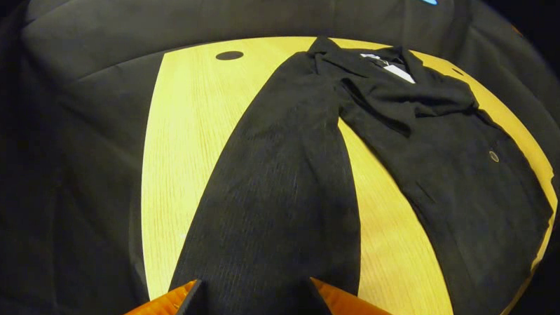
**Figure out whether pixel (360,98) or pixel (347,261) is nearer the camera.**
Pixel (347,261).

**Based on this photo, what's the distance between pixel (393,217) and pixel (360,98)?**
6.9 inches.

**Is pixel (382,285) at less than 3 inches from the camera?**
No.

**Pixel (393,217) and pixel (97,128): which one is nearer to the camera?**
Pixel (393,217).

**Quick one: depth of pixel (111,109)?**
20.1 inches.

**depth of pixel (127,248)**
23.1 inches.

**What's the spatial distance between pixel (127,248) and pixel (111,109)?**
21.4 inches.

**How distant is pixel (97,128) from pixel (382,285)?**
31.4 inches.

